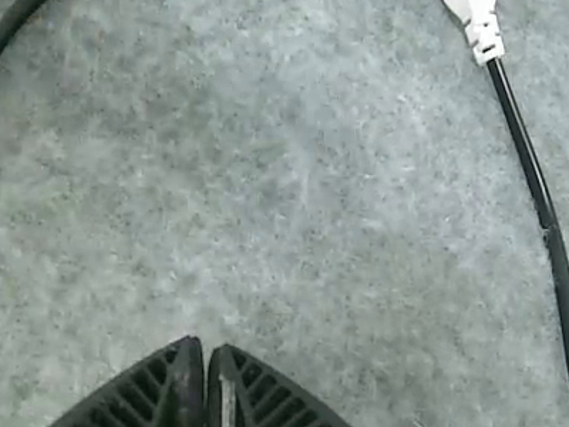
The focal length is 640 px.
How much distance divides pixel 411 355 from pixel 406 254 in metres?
0.03

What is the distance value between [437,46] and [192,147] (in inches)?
3.77

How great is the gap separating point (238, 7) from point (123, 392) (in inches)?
5.04

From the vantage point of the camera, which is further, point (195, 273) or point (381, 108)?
point (381, 108)

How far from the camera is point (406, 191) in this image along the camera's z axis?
19.6 centimetres

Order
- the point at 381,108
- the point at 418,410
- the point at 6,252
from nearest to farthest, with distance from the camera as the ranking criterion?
1. the point at 6,252
2. the point at 418,410
3. the point at 381,108

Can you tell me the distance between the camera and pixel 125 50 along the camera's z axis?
0.585 feet

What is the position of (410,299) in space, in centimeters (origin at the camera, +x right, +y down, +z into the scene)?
(3.6, 2.5, 18.4)

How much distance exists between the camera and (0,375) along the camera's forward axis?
0.14m

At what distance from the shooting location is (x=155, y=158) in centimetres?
17.1

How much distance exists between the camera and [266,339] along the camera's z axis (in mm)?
164

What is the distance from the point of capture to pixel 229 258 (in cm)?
16.9

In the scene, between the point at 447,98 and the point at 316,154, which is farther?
the point at 447,98

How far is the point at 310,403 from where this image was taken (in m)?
0.11

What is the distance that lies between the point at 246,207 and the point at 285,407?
0.249 ft

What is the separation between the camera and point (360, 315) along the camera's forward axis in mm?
177

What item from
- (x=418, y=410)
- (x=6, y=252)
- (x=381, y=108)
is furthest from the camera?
(x=381, y=108)

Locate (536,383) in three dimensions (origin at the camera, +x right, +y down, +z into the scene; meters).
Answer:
(0.074, 0.050, 0.189)

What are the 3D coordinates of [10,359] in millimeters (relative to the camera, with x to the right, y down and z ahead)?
(-62, 33, 142)

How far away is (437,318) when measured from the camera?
185mm

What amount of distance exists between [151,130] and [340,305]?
2.75 inches

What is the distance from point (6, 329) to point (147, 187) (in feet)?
0.16

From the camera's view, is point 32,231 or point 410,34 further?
point 410,34
